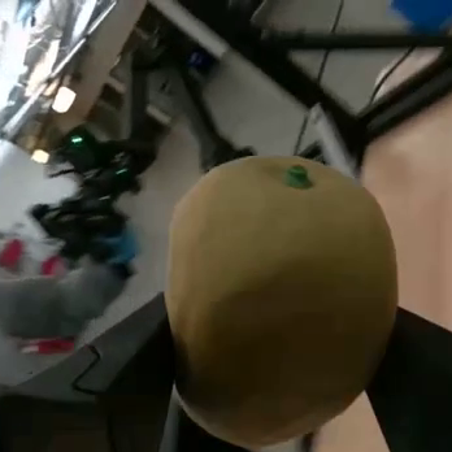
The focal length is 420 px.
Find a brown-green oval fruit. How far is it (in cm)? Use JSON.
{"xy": [281, 291], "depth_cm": 7.7}
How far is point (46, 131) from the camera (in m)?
4.64
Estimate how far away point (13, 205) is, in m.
4.39
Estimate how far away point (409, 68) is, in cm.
70.0
